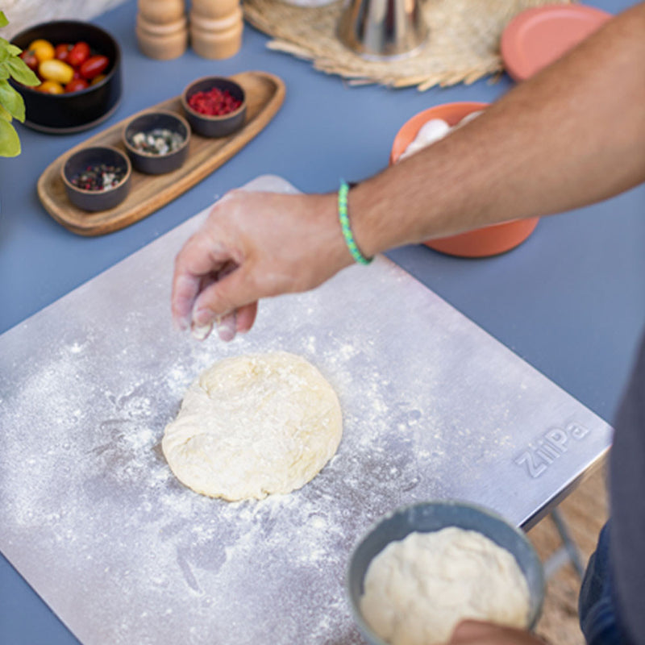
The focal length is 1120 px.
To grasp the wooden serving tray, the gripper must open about 0.3 feet.
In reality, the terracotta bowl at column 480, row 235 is 0.6 feet wide.
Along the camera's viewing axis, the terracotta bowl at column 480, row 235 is 4.2 feet out.
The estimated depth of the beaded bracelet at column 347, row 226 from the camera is 3.3 feet.
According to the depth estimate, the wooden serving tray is 4.3 feet from the camera.
